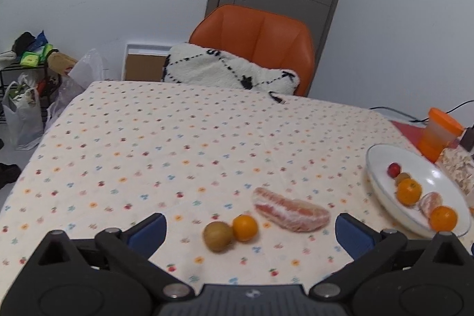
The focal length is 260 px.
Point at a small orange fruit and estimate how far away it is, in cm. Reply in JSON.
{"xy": [244, 225], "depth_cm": 22.3}
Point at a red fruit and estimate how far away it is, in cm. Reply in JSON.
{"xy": [393, 170], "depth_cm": 36.7}
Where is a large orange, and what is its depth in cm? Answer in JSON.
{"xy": [443, 219], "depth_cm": 27.0}
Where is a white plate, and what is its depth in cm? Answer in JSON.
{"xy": [379, 156], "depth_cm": 37.9}
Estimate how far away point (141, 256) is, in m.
0.075
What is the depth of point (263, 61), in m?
0.941
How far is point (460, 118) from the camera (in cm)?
77.3
